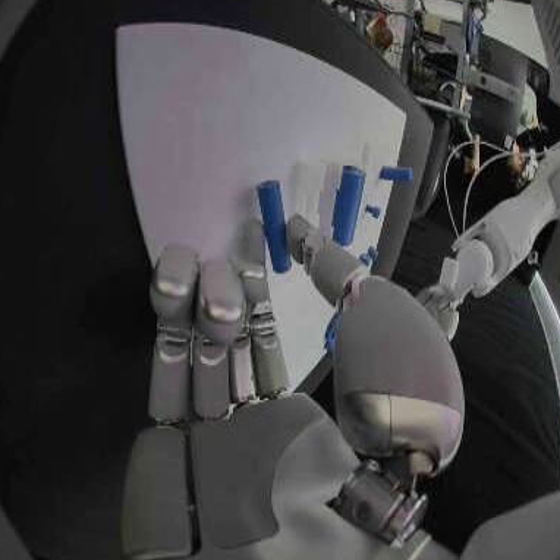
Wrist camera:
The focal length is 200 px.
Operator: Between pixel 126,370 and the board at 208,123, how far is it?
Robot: My estimate is 13.8 cm.
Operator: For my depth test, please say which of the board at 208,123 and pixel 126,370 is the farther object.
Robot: That's pixel 126,370.
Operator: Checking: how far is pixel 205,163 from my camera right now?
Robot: The depth is 9.7 cm.
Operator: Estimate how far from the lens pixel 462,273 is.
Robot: Approximately 26.8 cm.
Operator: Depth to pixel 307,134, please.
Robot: Pixel 307,134 sits about 13.6 cm away.
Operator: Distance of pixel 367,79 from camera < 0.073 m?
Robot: no
